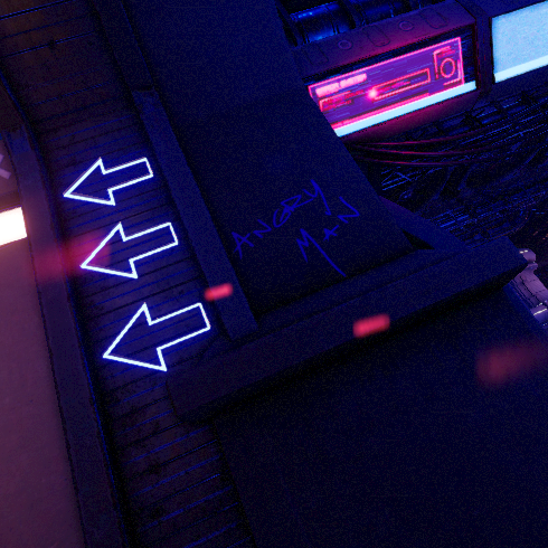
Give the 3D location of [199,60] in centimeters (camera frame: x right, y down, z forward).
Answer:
(-130, -371, 673)

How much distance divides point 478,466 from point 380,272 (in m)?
2.54

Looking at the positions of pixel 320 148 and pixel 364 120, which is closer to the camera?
pixel 320 148

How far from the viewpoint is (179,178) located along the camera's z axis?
5674mm

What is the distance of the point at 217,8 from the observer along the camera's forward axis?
22.1ft

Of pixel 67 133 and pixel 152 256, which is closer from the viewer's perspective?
pixel 152 256

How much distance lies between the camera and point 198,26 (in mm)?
6718

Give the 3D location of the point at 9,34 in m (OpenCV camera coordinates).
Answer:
(-4.04, -3.63, 5.98)

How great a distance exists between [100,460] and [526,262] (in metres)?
5.45

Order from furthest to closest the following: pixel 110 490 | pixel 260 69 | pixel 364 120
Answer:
pixel 364 120 > pixel 260 69 > pixel 110 490

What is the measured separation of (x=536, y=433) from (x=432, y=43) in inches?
338

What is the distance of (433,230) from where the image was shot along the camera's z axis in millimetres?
7889

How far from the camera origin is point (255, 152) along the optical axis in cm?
624

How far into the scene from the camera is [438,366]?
400cm

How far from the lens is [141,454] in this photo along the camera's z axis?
13.3ft

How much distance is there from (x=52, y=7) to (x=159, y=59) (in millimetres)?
1604

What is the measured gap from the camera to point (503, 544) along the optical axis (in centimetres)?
317

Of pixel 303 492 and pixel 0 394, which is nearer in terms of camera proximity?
pixel 303 492

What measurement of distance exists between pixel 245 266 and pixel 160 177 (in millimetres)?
2176

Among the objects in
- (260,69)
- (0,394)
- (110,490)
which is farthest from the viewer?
(260,69)

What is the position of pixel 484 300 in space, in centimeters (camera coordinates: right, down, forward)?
(262, 34, 435)

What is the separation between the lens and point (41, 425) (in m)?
4.77

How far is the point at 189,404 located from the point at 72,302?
2.31 metres
